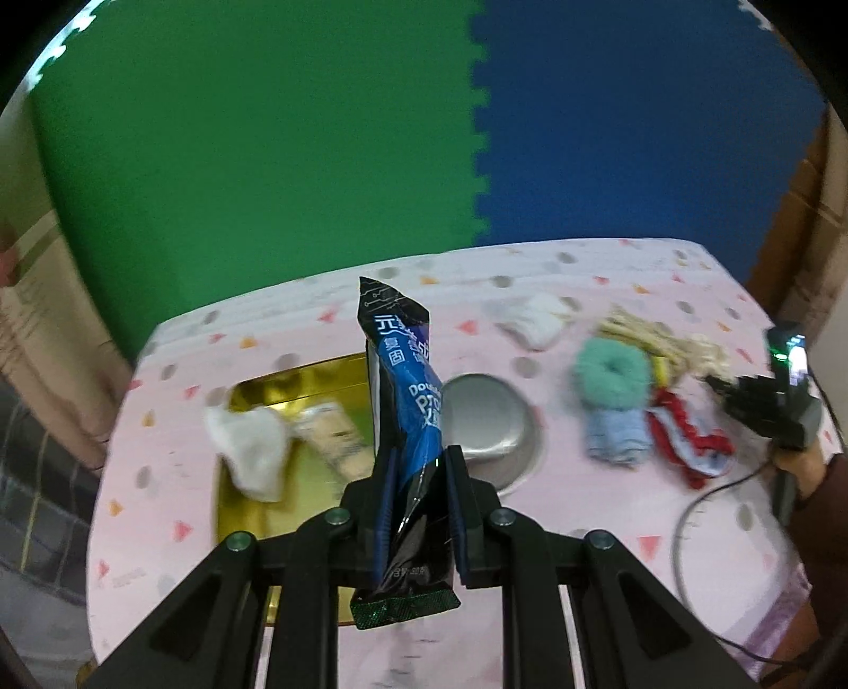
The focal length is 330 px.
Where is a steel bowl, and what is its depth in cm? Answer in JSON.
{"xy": [485, 419], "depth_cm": 26.5}
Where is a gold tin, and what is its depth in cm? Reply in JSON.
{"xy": [239, 509], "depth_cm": 24.8}
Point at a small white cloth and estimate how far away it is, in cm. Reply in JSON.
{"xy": [533, 318], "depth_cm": 36.1}
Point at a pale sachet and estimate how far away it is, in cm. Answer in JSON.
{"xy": [337, 435], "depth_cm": 28.9}
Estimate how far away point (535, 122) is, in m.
0.37
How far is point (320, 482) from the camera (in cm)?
28.0
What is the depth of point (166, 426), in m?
0.33
